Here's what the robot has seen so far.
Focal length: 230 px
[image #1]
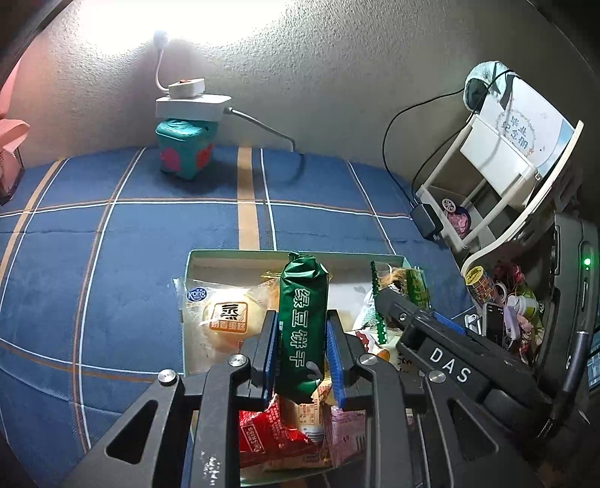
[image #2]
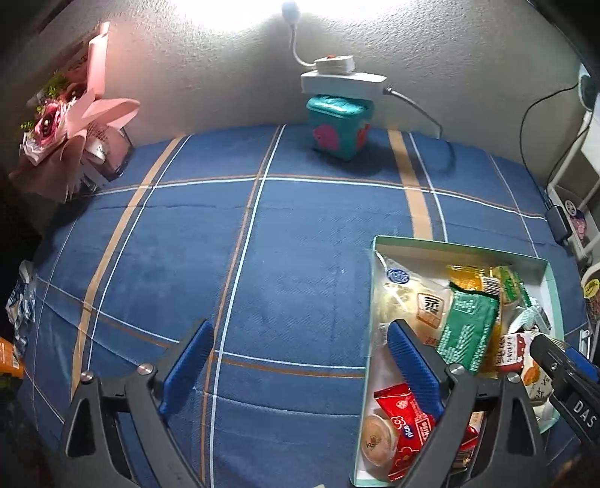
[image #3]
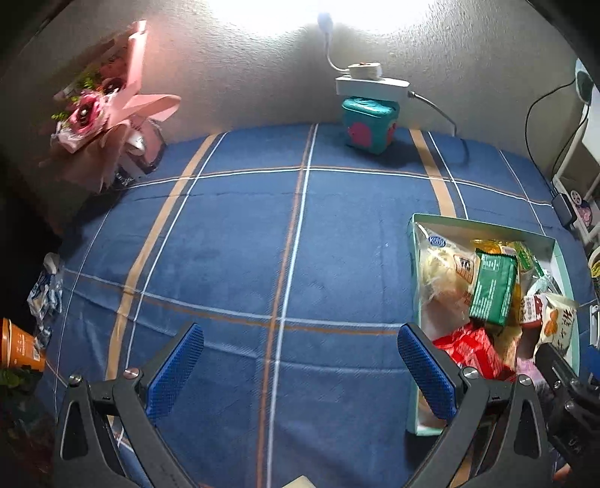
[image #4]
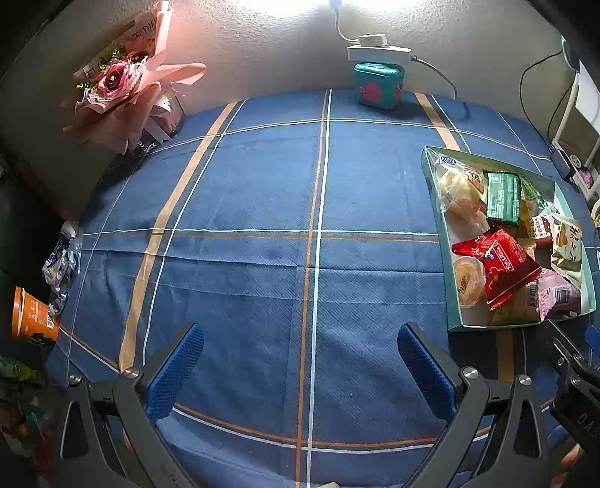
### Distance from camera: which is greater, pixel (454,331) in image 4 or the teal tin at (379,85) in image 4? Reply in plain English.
It's the teal tin at (379,85) in image 4.

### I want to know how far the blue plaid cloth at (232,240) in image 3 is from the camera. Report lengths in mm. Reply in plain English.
It's roughly 287 mm from the lens.

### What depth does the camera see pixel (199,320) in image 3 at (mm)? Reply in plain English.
Depth: 237 mm.

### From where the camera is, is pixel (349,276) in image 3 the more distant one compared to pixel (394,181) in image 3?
No

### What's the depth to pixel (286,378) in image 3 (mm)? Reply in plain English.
198 mm.

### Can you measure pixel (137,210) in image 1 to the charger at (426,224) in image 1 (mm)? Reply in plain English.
My estimate is 509 mm.

